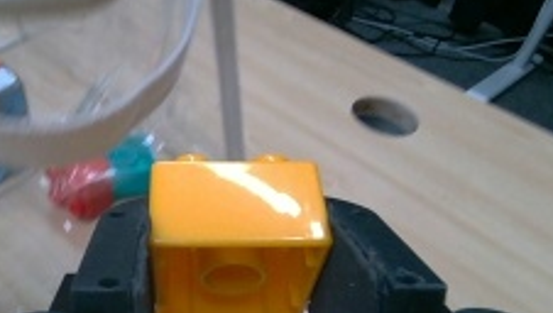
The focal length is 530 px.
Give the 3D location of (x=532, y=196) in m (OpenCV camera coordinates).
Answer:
(0.165, 0.028, 0.379)

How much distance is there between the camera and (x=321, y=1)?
189.2 cm

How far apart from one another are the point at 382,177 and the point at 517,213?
0.085 meters

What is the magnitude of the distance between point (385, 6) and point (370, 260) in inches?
87.27

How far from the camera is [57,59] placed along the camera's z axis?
39.6cm

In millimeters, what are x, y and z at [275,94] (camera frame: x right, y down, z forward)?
(-3, -47, 417)

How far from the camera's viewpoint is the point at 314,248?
9.2 cm

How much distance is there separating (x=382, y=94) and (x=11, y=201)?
0.957 ft

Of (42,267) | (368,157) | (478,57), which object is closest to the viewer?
(42,267)

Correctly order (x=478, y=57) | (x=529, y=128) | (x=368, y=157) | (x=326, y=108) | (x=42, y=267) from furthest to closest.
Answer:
(x=478, y=57), (x=529, y=128), (x=326, y=108), (x=368, y=157), (x=42, y=267)

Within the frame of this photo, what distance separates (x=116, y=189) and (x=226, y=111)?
0.246 feet

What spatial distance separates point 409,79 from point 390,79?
0.018 meters

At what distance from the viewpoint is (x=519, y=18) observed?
2.069m

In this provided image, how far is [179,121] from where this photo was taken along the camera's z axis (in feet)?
1.211

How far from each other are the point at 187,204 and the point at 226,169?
0.038 feet

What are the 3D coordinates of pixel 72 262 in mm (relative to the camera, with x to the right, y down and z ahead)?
(-105, 55, 259)

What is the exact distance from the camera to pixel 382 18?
209.4cm

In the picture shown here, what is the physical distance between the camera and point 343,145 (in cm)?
38.2

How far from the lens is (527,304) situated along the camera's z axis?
305 millimetres

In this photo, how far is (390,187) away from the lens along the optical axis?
35.8 cm

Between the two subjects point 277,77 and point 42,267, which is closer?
point 42,267

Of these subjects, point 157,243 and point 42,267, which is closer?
point 157,243

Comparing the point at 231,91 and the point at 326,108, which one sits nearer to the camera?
the point at 231,91
